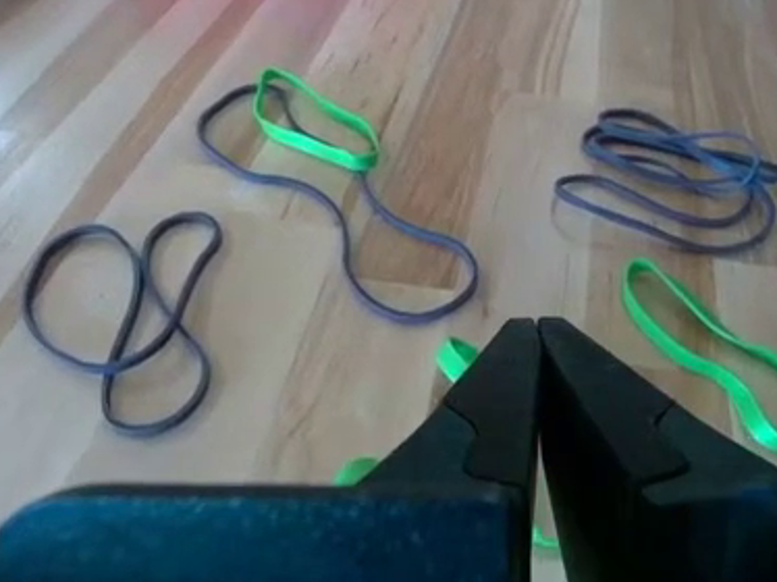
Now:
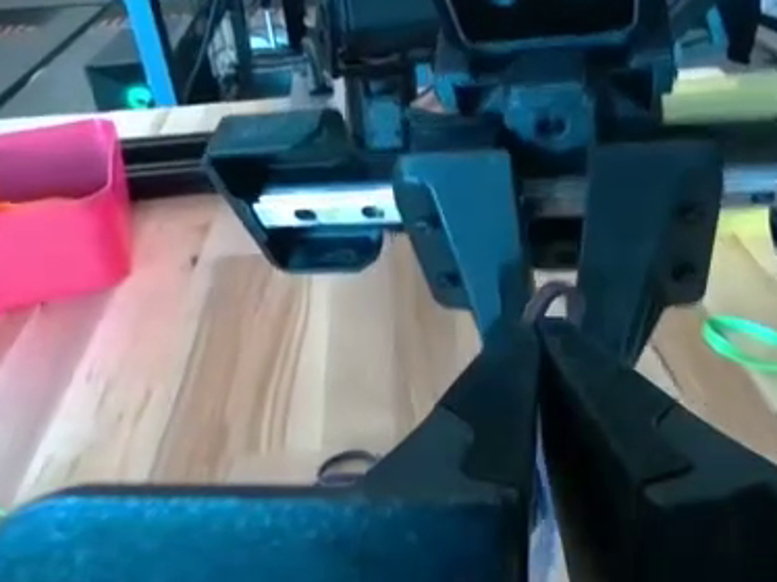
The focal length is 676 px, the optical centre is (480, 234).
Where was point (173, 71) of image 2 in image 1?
out of view
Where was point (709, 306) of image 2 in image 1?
out of view
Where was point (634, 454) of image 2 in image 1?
on the gripper
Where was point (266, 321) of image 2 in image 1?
out of view
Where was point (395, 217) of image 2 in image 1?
out of view
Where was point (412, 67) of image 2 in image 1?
out of view
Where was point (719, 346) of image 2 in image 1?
out of view
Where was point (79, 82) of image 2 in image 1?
out of view
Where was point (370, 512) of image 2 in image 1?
on the gripper
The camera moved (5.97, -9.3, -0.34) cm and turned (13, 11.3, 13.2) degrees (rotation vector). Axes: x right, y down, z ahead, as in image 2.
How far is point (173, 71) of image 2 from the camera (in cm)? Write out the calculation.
Same point in image 1: out of view, so can't triangulate
Depth ≈ 152.3 cm
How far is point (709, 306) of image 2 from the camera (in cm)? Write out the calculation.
Same point in image 1: out of view, so can't triangulate
Depth ≈ 39.6 cm
